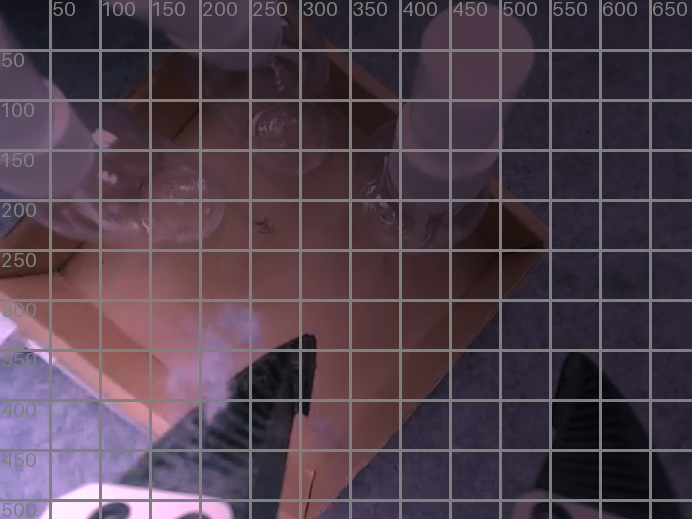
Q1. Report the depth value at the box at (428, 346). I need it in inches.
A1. 8.4 inches.

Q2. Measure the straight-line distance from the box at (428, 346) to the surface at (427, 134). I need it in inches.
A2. 5.3 inches.

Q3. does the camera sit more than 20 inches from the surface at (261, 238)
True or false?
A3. False.

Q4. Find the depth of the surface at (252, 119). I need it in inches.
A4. 5.8 inches.

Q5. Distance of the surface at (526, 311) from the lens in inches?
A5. 8.9 inches.

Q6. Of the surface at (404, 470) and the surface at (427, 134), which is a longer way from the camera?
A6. The surface at (404, 470).

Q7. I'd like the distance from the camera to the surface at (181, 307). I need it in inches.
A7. 8.6 inches.

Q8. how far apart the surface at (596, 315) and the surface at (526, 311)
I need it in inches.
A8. 1.3 inches.

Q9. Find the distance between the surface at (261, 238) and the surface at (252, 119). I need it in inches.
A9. 3.3 inches.

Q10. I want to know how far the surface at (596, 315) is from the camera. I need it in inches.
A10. 8.9 inches.

